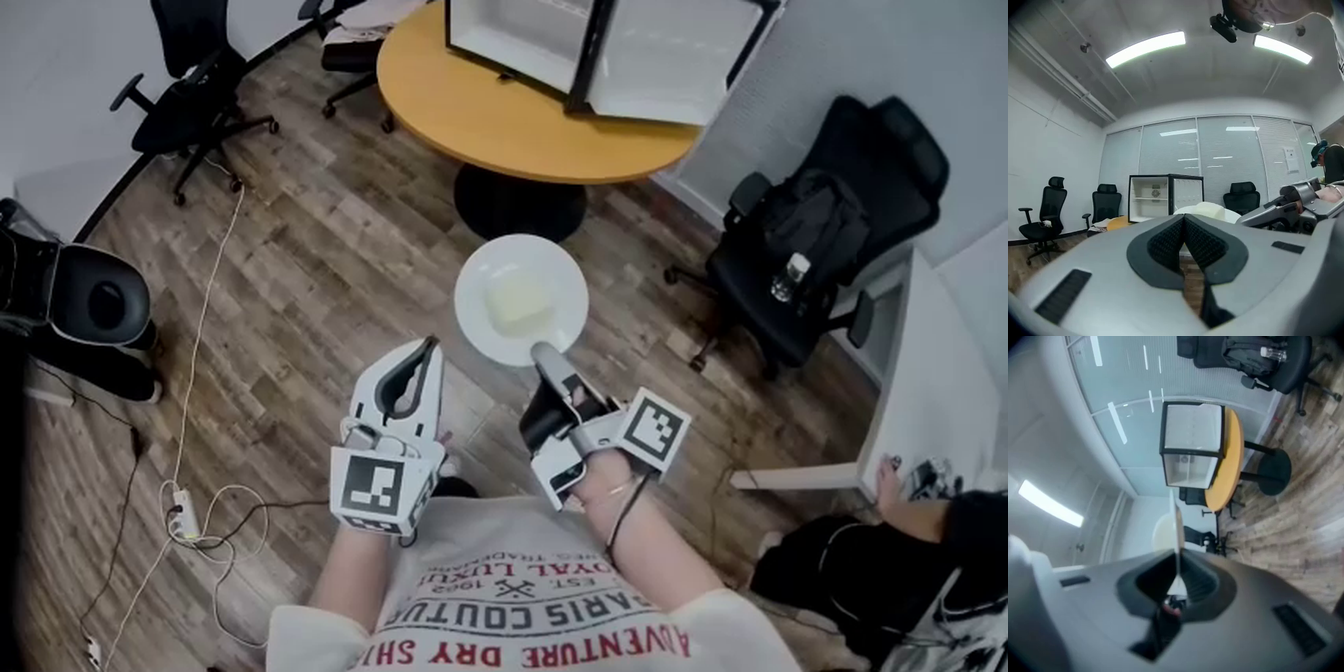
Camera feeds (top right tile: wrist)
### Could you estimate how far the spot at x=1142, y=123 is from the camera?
Around 1.91 metres.

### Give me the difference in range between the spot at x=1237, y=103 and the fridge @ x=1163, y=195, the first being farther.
0.53 metres.

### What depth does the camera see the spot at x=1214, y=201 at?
Somewhere near 1.30 metres.

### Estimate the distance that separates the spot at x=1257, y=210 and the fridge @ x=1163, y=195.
Around 0.94 metres, point to point.

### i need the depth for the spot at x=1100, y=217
It's roughly 1.33 metres from the lens.

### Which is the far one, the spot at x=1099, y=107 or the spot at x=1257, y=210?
The spot at x=1099, y=107, by depth.

